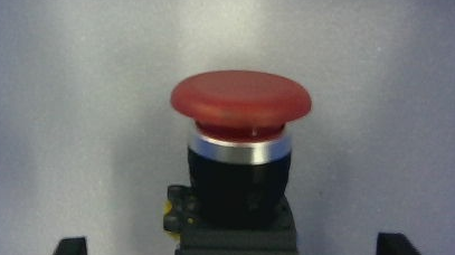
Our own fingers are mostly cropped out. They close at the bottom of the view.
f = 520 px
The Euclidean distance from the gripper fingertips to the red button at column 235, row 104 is 5 cm.
